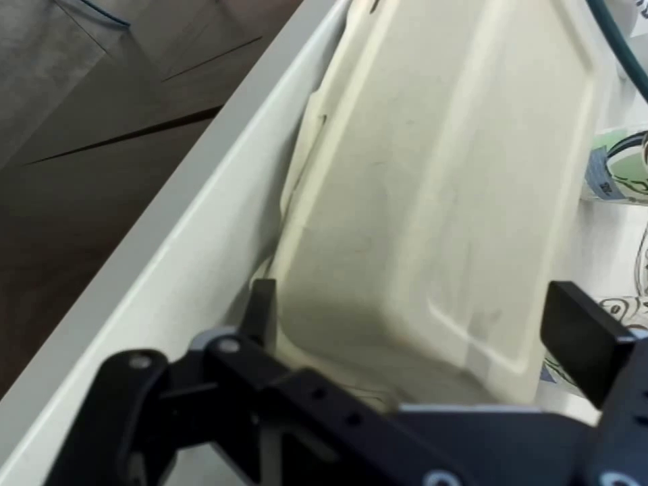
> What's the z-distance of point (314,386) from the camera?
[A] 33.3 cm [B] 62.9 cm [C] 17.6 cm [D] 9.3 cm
D
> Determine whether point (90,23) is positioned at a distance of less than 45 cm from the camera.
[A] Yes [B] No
B
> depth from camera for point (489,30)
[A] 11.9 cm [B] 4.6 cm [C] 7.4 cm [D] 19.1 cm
D
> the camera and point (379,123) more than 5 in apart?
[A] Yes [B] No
A
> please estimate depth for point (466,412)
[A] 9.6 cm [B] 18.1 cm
A
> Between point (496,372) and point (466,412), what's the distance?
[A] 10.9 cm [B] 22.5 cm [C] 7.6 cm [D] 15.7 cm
A
